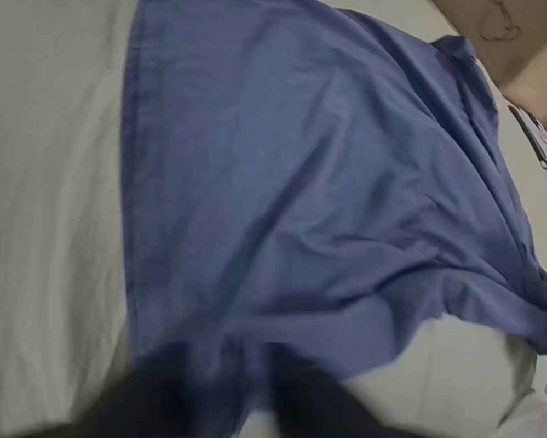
the surface at [258, 21] depth:
0.286 m
estimated depth of the surface at [241, 78]:
0.245 m
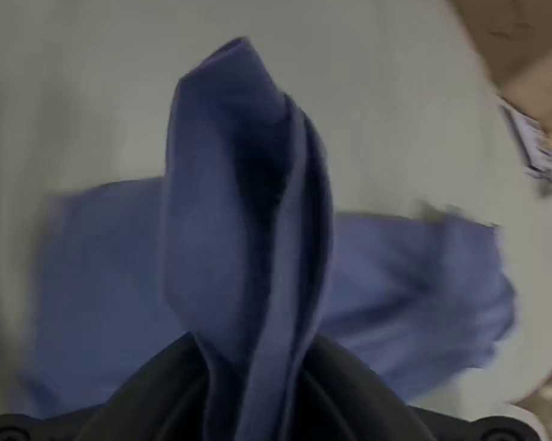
the surface at [456, 410] depth:
0.347 m
estimated depth of the surface at [87, 129]:
0.193 m
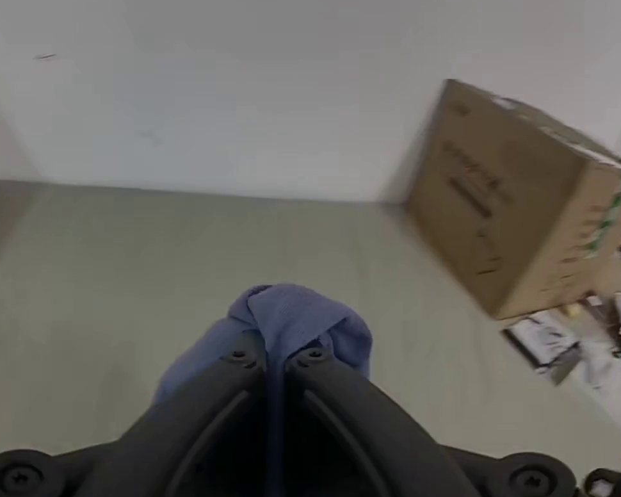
the surface at [214, 172] depth:
1.089 m
estimated depth of the surface at [219, 158]:
1.064 m
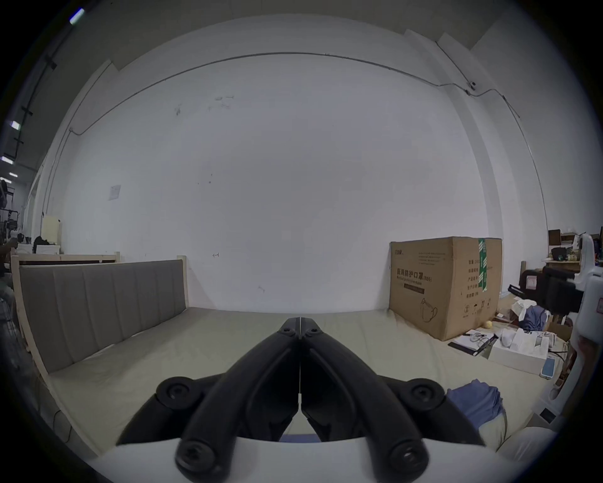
the surface at [188, 229] depth:
1.162 m
estimated depth of the surface at [167, 354]:
0.482 m
